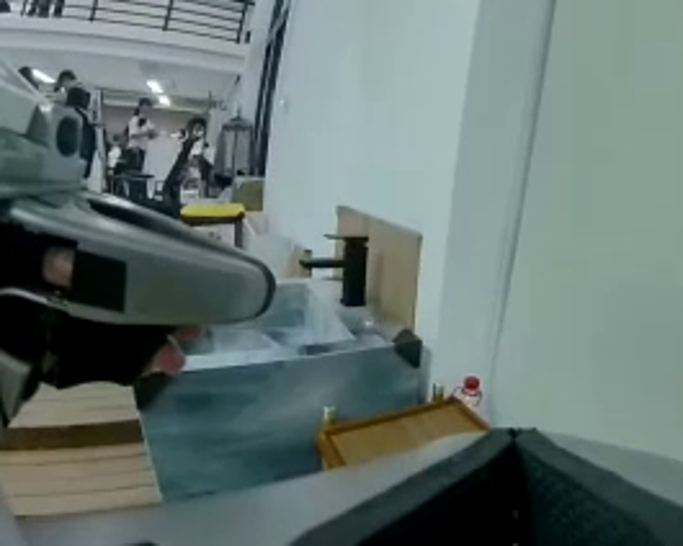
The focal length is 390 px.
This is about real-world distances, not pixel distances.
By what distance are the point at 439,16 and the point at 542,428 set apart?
38.68 inches

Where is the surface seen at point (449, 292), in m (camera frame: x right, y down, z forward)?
(0.218, 0.042, 0.789)

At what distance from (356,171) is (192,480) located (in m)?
0.938

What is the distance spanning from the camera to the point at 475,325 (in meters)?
0.825

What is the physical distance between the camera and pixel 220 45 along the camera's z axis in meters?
7.098

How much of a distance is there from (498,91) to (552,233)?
0.323 metres

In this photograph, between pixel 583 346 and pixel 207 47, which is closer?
pixel 583 346

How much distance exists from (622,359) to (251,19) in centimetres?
782.5

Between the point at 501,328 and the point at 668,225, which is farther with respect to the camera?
the point at 501,328

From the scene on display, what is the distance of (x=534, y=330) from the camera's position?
741mm

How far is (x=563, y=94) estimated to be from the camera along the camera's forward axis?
2.138ft

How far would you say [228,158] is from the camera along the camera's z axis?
18.636 ft

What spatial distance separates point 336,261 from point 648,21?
2.772 ft

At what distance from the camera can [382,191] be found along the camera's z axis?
41.78 inches

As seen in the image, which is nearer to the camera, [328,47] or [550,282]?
[550,282]

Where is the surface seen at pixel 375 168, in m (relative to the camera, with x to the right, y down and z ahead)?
(0.086, -0.299, 1.120)

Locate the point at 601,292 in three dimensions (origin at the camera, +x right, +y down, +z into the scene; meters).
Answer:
(0.455, 0.043, 0.587)

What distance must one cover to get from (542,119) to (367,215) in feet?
1.920

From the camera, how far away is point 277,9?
6.082 meters

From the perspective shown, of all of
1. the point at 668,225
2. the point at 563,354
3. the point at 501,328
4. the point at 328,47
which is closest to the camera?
the point at 668,225

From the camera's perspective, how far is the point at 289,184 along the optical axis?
2.254 meters

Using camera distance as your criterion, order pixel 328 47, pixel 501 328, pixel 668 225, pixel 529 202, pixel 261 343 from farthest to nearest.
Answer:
pixel 328 47
pixel 261 343
pixel 501 328
pixel 529 202
pixel 668 225

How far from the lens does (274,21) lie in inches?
233.34
